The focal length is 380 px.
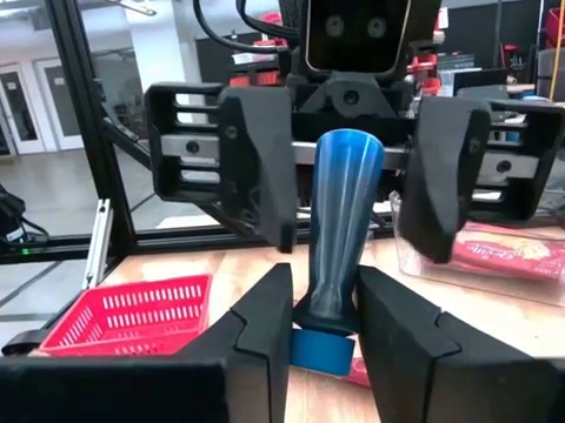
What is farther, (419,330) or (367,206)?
(367,206)

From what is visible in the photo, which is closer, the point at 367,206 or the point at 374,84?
the point at 367,206

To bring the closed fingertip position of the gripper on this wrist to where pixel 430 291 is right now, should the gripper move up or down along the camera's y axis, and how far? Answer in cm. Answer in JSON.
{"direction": "down", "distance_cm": 8.0}

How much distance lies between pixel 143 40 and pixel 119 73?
19.25 inches

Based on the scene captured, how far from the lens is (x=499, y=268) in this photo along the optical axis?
1.491 feet

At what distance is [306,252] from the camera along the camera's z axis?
61.0 cm

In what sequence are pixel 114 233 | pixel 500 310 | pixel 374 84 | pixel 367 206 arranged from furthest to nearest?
pixel 114 233 > pixel 500 310 > pixel 374 84 > pixel 367 206

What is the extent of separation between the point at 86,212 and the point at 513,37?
4393 mm

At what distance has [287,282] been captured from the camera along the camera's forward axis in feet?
0.301

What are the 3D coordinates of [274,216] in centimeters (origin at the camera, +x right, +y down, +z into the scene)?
(-0.2, 0.2, 11.0)

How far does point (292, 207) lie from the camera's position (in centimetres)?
11.1

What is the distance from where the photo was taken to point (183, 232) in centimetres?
70.4

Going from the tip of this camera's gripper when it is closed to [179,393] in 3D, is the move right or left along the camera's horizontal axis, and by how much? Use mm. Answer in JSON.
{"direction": "left", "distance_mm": 21}

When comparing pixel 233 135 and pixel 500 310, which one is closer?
pixel 233 135

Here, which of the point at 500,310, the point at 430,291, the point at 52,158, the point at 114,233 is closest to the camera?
the point at 500,310

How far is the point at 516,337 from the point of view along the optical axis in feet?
1.224

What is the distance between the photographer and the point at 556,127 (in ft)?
0.526

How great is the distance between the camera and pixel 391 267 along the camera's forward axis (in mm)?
533

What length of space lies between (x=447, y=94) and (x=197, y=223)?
177.6 centimetres

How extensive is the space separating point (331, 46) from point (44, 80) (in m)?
5.299

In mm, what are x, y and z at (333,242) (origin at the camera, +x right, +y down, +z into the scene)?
(13, 8, 97)

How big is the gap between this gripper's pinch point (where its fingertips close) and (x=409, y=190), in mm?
52

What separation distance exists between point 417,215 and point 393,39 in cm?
9.6

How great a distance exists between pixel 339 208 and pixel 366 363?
0.039m

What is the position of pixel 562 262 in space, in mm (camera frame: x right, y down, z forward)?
(311, 57, 418)

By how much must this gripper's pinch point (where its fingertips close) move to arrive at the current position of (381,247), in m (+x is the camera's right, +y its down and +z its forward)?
(0.144, 0.037, 0.486)

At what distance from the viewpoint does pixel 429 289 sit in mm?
470
